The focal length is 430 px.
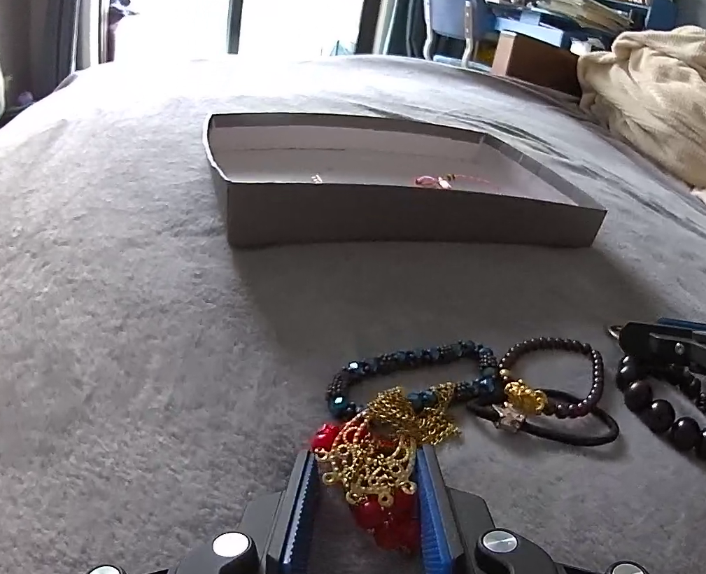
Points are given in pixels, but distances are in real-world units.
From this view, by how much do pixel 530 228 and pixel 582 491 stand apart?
0.695 feet

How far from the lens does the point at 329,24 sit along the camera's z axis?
2434 mm

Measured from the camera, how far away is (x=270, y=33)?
2422 millimetres

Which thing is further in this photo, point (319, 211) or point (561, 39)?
point (561, 39)

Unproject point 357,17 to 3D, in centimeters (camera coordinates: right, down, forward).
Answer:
(1.0, -172.6, 235.2)

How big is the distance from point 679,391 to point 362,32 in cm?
276.9

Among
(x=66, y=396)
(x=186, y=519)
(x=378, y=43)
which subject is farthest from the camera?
(x=378, y=43)

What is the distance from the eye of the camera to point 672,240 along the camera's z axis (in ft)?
1.39

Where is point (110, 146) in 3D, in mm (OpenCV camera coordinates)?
(-242, -151, 371)

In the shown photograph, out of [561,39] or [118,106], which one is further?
[561,39]

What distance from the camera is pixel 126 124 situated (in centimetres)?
43.9

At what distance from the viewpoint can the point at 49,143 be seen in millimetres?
380

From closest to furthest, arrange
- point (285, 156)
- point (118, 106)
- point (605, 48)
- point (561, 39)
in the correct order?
point (285, 156) < point (118, 106) < point (605, 48) < point (561, 39)

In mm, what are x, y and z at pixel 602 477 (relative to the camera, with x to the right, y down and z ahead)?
(88, 64, 122)

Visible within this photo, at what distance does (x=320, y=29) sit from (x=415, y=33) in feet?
2.22

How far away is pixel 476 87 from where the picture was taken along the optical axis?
104.8cm

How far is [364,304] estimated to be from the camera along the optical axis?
0.20m

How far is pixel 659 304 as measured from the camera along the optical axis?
0.27 metres

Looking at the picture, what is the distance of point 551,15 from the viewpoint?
1.31 meters

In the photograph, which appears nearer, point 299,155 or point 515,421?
point 515,421

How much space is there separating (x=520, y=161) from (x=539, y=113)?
70.9 centimetres

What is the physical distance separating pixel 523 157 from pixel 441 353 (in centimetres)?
31.4

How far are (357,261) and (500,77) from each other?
119.7 cm
